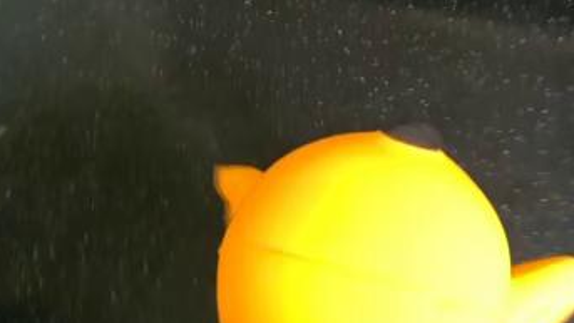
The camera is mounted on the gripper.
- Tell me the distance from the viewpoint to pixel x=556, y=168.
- 21.3 centimetres
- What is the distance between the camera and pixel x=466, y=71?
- 22.6 centimetres
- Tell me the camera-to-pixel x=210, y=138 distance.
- 22.2 centimetres
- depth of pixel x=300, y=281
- 7.0 centimetres
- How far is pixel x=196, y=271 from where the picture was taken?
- 20.8 centimetres
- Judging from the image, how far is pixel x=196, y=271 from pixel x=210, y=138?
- 5.3 centimetres
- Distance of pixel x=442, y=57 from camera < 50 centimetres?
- Yes
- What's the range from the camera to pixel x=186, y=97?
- 22.8 centimetres
